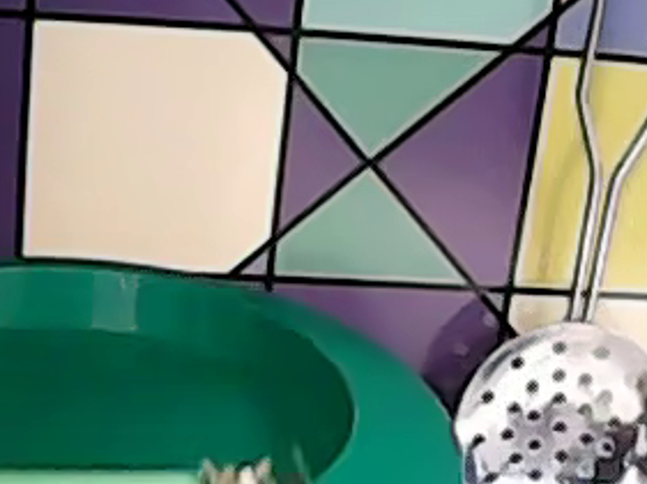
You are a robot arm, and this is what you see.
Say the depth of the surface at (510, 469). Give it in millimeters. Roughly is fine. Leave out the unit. 371
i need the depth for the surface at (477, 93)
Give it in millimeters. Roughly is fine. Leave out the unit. 354
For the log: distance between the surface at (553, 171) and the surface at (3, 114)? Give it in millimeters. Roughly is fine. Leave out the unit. 130
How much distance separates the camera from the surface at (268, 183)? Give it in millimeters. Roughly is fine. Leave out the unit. 353
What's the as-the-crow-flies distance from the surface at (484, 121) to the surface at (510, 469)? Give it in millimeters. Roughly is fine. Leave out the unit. 86
